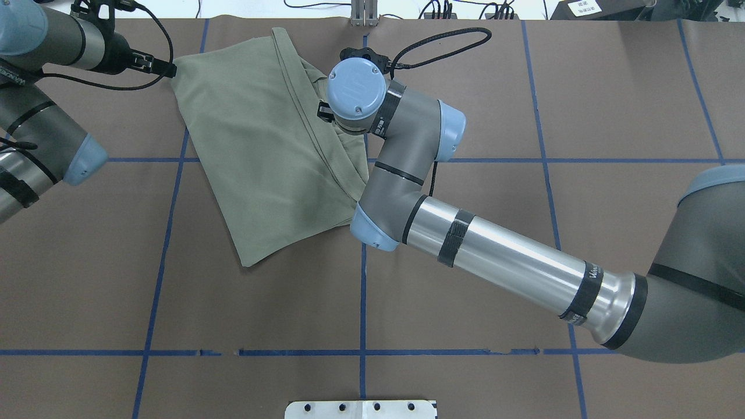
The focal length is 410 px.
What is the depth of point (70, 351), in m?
0.751
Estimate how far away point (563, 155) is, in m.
0.903
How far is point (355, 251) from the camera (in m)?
0.826
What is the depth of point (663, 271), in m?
0.465
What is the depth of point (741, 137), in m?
0.933
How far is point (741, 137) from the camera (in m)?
0.933
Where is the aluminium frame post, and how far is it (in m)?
(364, 12), 0.990 m
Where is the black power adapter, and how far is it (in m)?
(565, 9), 1.115 m
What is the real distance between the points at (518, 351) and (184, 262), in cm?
67.3
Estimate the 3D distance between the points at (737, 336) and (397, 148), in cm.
42.3
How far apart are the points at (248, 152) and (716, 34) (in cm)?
120.2
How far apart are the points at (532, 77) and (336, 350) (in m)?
0.769
